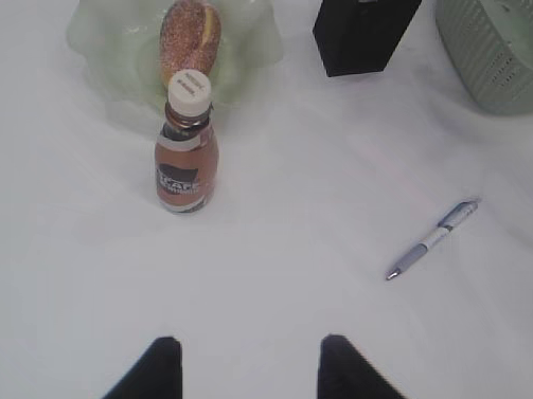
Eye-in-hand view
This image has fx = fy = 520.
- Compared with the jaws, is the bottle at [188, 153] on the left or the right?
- Left
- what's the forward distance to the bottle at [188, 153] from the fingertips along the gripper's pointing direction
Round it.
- 13 inches
